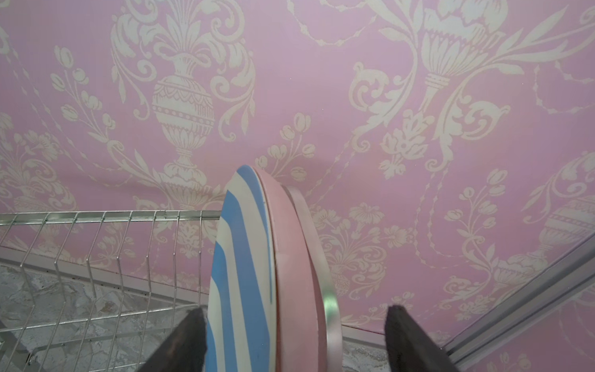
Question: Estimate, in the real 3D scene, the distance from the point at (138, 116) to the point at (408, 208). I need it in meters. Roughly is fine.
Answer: 0.40

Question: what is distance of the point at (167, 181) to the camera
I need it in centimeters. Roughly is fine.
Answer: 41

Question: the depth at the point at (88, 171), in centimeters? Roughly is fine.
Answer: 41

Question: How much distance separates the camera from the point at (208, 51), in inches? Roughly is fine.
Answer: 11

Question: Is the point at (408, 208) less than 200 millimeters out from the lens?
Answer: no

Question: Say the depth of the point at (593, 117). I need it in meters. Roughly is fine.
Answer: 0.29

